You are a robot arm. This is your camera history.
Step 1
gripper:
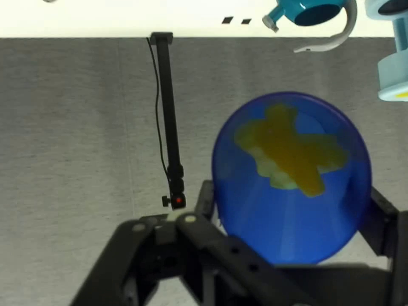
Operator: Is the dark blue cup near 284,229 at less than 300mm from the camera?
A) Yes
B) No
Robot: A
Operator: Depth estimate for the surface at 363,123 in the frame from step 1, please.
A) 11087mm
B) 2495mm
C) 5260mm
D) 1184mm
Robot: D
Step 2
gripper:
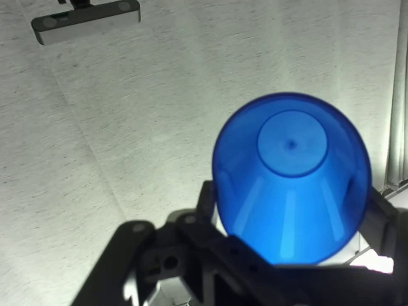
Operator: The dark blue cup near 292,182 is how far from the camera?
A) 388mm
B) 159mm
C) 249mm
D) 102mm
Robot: B
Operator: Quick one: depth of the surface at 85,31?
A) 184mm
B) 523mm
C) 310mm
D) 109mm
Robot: B
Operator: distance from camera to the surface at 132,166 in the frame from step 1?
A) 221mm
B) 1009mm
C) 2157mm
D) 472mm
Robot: B
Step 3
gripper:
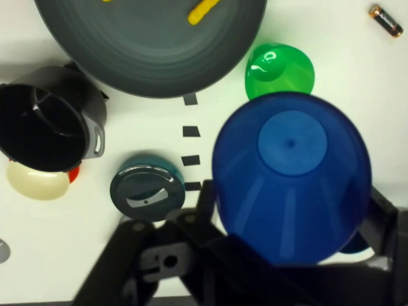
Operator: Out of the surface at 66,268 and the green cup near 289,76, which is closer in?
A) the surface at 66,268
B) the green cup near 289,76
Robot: B
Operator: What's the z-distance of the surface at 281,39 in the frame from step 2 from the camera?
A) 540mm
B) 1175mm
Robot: B
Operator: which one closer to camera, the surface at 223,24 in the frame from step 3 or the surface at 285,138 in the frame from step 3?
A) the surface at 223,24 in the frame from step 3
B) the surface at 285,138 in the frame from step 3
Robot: B
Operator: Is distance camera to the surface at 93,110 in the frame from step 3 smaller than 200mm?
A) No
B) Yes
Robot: A
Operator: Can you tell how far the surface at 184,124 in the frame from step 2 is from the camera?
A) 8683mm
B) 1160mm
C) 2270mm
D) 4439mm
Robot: B
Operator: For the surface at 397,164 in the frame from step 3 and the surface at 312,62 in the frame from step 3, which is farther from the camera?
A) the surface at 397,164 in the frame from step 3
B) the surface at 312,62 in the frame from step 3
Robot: A
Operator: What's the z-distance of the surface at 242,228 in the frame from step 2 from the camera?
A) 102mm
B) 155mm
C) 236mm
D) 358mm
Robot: B
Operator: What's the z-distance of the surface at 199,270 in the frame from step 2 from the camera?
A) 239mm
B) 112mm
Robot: B
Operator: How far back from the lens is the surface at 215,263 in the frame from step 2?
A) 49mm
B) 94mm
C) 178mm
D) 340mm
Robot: B
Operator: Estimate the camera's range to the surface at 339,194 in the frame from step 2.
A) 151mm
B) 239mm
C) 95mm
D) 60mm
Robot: A
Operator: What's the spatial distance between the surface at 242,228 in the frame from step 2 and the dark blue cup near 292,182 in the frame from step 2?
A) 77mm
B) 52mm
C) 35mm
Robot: C
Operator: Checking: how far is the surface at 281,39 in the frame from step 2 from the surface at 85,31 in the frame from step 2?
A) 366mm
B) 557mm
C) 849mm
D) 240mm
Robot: C
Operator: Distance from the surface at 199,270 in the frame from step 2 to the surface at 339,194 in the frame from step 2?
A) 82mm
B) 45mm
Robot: A
